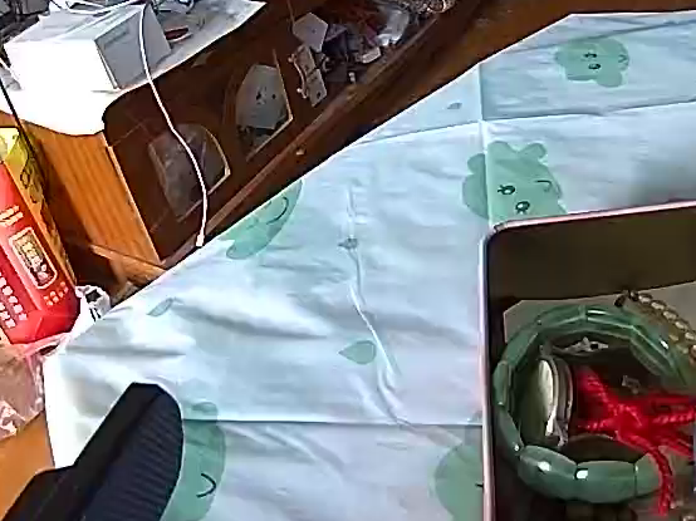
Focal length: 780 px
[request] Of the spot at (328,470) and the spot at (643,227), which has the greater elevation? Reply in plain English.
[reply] Of the spot at (328,470) and the spot at (643,227), the spot at (643,227) is higher.
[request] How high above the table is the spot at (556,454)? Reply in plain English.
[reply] Relative to the table, the height of the spot at (556,454) is 3.9 cm.
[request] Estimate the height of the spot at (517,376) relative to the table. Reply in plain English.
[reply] The spot at (517,376) is 3.9 cm above the table.
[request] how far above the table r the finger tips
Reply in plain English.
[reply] The tool tip's height over the table is 11.5 cm.
